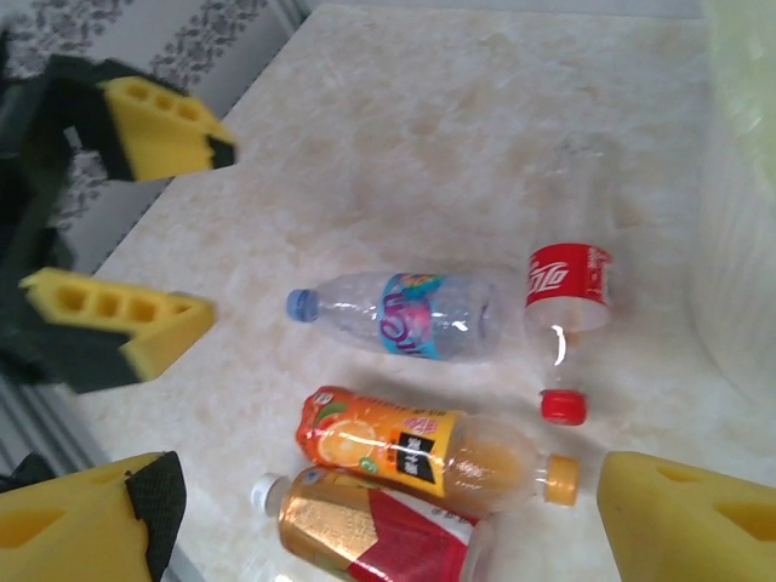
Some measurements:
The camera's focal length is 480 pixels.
Prompt: Does the claw lie to the left of the red-label bottle located at (568, 291) here? Yes or no?
Response: yes

Prompt: Does the gripper undershoot the red-and-gold bottle located at (364, 534) with its fingertips when it advances 350 mm in its pointing direction? Yes or no?
Response: no

Prompt: Moving the red-label bottle located at (568, 291) horizontally to reach the orange bottle located at (411, 449): right or left?
Response: left

Prompt: Do the gripper's fingertips sit within 500 mm of the blue-label bottle located at (418, 314), measured in a straight line? Yes or no?
Response: yes

Prompt: In the wrist camera image, does the red-and-gold bottle located at (364, 534) need to be moved right or left to be at the red-label bottle located at (568, 291)?
Response: right

Prompt: The red-and-gold bottle located at (364, 534) is the goal: which vertical direction on screen gets the blue-label bottle located at (418, 314) there?
Response: down

